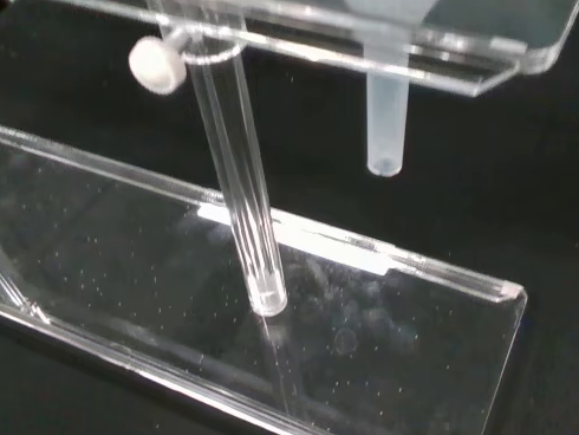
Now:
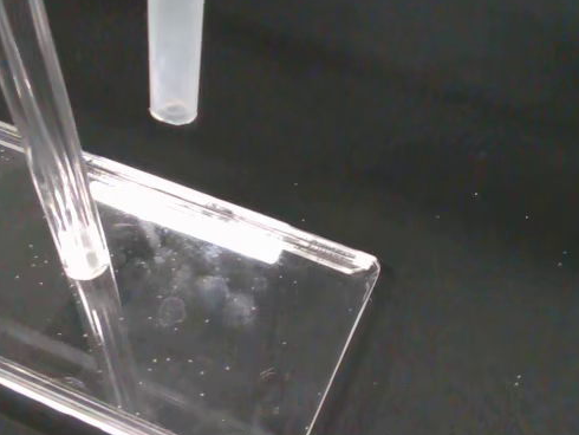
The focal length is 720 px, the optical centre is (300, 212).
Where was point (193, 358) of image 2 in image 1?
[369, 381]
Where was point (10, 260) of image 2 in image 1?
[206, 301]
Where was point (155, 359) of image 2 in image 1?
[337, 383]
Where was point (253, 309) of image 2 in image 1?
[416, 337]
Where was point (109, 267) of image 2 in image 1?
[288, 304]
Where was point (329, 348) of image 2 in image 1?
[487, 370]
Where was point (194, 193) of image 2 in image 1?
[350, 235]
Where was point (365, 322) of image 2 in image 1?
[518, 345]
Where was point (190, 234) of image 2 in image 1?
[353, 272]
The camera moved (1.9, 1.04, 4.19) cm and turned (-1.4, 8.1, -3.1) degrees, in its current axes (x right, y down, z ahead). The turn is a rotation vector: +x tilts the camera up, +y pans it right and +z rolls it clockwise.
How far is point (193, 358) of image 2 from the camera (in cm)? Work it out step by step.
Match in image 1: (369, 381)
Lens distortion: small
Without the rotation = (369, 381) rotated by (1.4, -8.1, 3.1) degrees = (258, 363)
Shift in x = 258 − 193 = 65 px
Pixels from centre = 258 − 300 = -42 px
Depth = (focal length × move right − pixels from centre × move ahead) / shift = (720 × 1.9 − (-42) × 4.19) / 65 = (1368 − (-175.98)) / 65 = 1543.98 / 65 = 23.8 cm
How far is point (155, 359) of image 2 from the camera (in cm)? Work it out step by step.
Match in image 1: (337, 383)
Lens distortion: small
Without the rotation = (337, 383) rotated by (1.4, -8.1, 3.1) degrees = (226, 364)
Shift in x = 226 − 155 = 71 px
Pixels from centre = 226 − 300 = -74 px
Depth = (focal length × move right − pixels from centre × move ahead) / shift = (720 × 1.9 − (-74) × 4.19) / 71 = (1368 − (-310.06)) / 71 = 1678.06 / 71 = 23.6 cm
